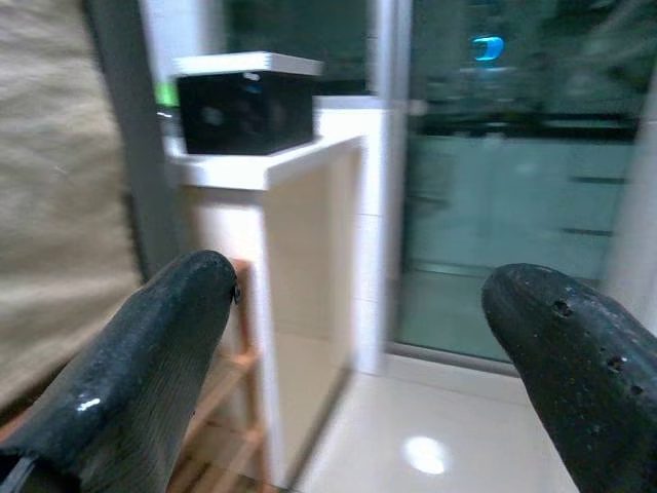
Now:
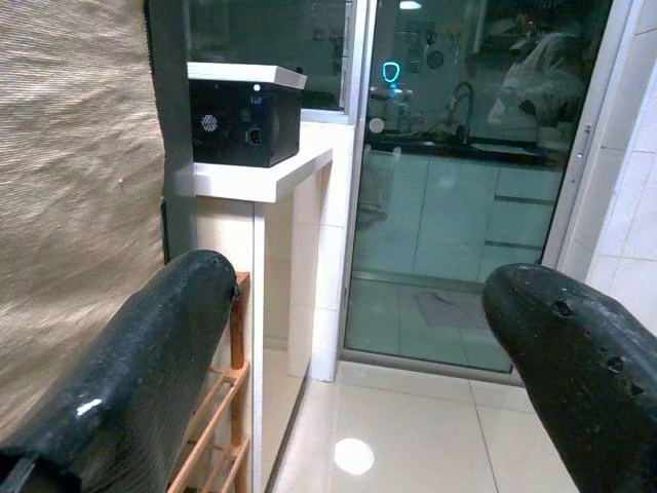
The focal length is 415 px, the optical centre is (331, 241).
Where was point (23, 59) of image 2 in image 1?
out of view
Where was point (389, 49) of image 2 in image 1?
[444, 25]
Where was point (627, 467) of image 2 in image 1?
on the gripper
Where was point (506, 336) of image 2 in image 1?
on the gripper
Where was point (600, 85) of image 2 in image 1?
out of view
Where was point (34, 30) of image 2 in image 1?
out of view
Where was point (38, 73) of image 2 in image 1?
out of view
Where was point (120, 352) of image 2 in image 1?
on the gripper
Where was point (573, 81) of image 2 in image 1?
out of view
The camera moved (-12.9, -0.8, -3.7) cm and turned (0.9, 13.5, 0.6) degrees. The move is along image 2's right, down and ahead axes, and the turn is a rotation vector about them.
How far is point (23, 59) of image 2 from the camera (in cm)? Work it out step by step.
Same point in image 1: out of view, so can't triangulate
Depth ~ 26.0 cm
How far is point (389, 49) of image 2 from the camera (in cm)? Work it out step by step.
Same point in image 1: (444, 25)
Lens distortion: small
Without the rotation = (444, 25) rotated by (-0.9, -13.5, -0.6) degrees = (341, 40)
Disparity in x = 341 - 389 = -48 px
Pixels from centre = 341 - 331 = 10 px
Depth = (focal length * move right - pixels from centre * move ahead) / disparity = (415 * (-12.9) - 10 * (-3.7)) / (-48) = (-5353.5 - (-37)) / (-48) = -5316.5 / (-48) = 110.8 cm
